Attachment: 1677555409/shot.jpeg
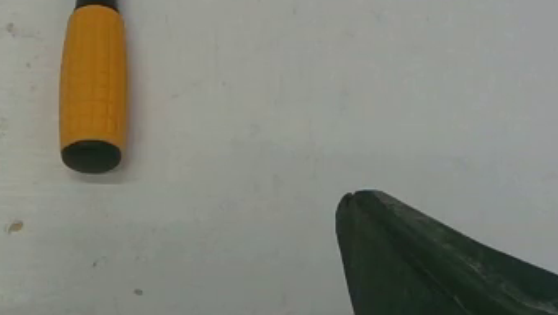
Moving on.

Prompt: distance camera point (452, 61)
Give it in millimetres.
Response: 274 mm

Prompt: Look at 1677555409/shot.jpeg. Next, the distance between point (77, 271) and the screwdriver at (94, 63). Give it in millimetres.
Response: 65 mm

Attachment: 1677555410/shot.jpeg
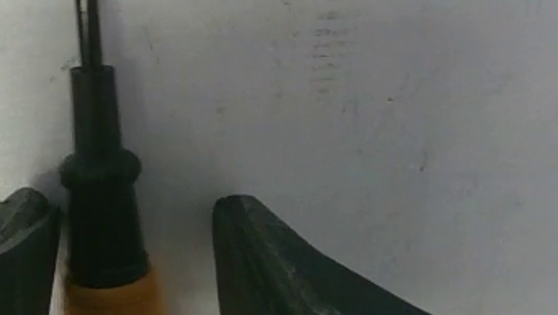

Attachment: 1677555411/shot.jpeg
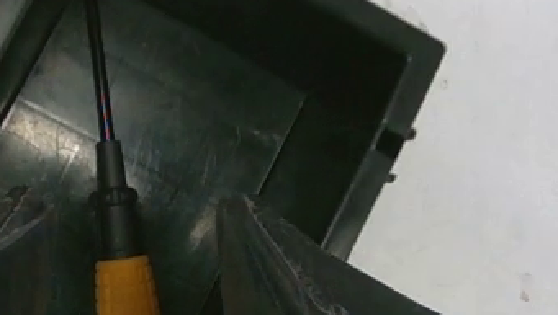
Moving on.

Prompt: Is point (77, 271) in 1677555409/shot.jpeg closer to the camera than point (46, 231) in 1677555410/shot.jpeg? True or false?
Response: false

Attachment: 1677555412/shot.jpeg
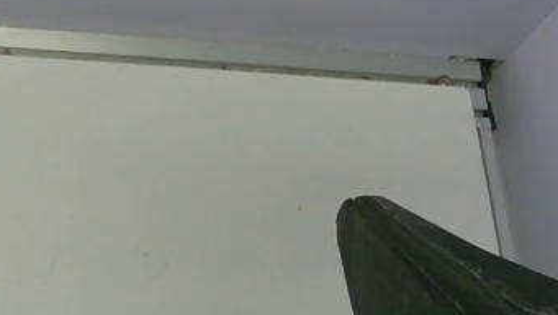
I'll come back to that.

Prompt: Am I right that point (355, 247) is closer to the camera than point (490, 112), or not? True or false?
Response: true

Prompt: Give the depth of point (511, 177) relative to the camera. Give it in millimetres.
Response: 658 mm

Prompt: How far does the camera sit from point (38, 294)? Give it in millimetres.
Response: 497 mm

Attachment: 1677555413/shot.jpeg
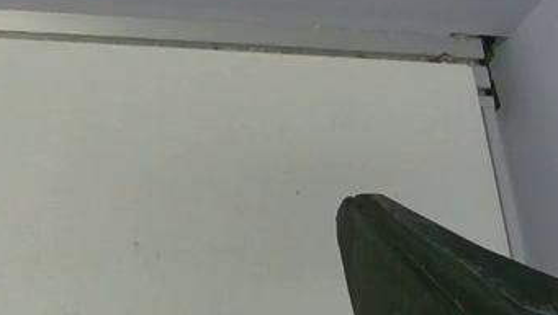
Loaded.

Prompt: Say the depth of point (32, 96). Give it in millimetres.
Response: 526 mm

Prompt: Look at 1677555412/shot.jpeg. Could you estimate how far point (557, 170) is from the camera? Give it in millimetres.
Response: 611 mm

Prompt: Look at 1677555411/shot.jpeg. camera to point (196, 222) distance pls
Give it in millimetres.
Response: 265 mm

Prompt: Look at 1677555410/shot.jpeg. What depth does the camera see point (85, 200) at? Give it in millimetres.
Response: 137 mm

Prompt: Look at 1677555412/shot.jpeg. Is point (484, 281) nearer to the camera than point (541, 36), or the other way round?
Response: point (484, 281)

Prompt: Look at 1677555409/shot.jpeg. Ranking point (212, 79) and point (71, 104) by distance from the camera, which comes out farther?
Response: point (212, 79)

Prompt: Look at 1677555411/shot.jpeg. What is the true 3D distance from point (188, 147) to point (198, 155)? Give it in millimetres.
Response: 5 mm

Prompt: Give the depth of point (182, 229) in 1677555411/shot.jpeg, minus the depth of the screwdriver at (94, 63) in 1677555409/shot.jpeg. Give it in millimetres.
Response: 47 mm

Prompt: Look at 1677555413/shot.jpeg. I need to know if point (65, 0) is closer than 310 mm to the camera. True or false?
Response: false

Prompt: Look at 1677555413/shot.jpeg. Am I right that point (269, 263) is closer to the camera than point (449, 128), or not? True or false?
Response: true

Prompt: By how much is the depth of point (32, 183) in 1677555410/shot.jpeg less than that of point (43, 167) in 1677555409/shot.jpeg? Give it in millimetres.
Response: 76 mm

